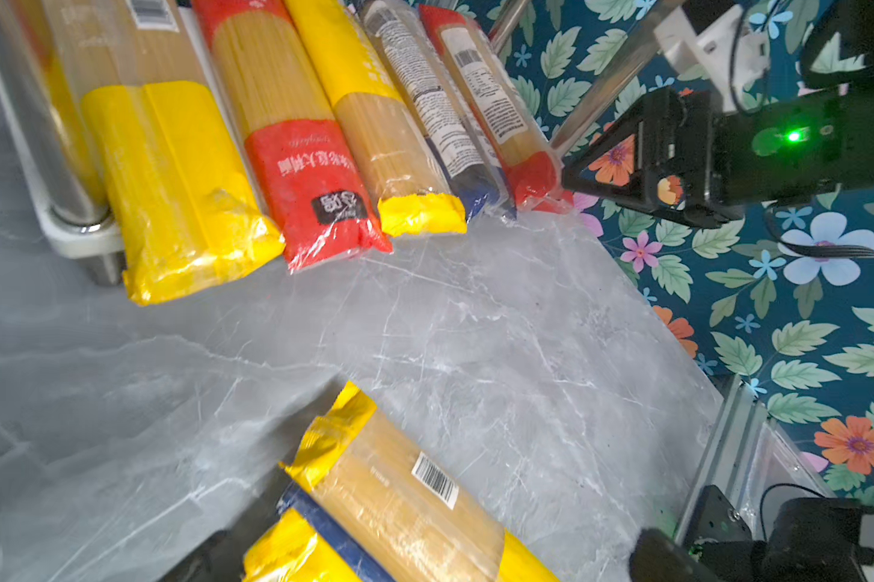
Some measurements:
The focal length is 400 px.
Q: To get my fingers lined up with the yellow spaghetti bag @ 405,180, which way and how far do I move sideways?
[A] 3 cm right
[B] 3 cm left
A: B
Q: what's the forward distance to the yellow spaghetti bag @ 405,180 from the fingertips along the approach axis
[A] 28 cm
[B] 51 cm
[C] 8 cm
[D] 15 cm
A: A
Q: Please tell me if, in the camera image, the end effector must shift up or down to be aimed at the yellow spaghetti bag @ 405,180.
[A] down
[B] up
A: B
